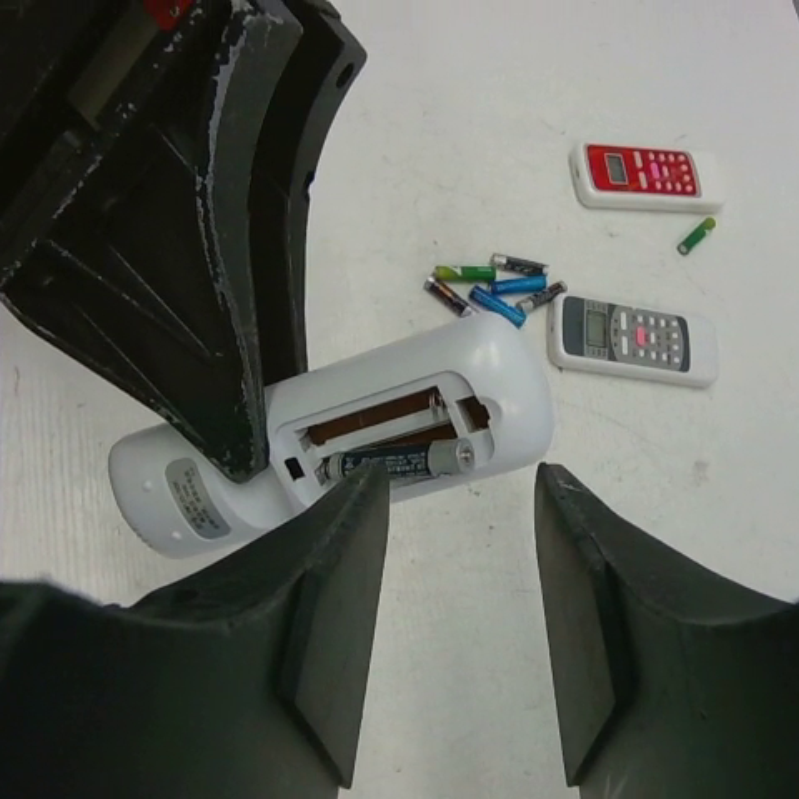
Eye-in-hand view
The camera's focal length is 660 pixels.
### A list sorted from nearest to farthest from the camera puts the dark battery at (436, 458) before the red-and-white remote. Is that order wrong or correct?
Correct.

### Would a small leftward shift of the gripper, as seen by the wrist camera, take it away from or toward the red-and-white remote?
Away from.

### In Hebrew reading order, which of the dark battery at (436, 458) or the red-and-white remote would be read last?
The dark battery.

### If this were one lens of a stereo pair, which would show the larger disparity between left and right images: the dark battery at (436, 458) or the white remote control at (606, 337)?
The dark battery.

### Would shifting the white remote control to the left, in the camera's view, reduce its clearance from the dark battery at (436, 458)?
Yes.

